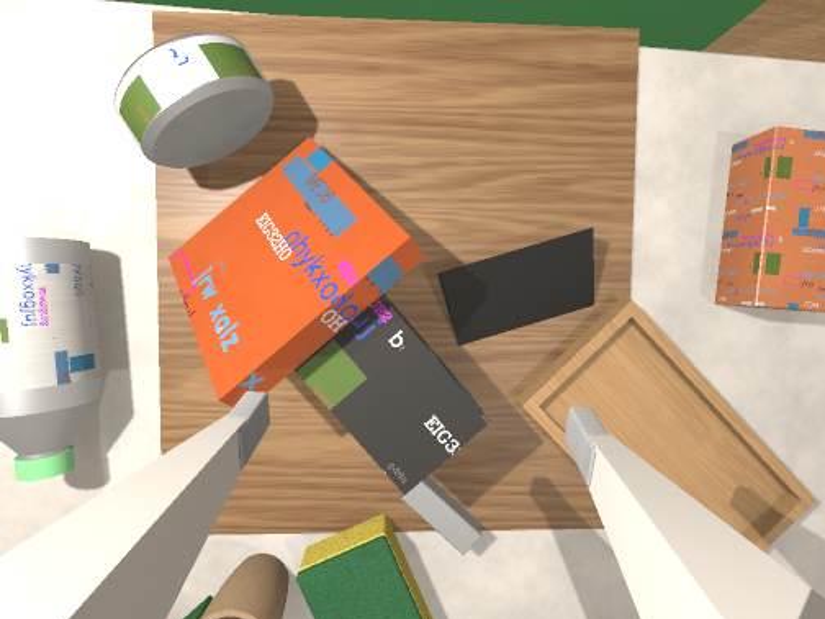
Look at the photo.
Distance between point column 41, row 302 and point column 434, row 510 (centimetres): 27.5
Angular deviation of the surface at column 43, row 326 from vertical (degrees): 45
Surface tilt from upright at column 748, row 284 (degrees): 1
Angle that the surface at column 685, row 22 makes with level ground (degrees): 90
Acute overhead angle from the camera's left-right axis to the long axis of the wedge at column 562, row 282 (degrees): 17
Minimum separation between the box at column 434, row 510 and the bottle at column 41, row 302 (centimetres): 20.9
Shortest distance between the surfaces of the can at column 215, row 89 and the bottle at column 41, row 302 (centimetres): 6.9
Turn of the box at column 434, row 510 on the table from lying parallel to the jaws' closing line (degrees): 41
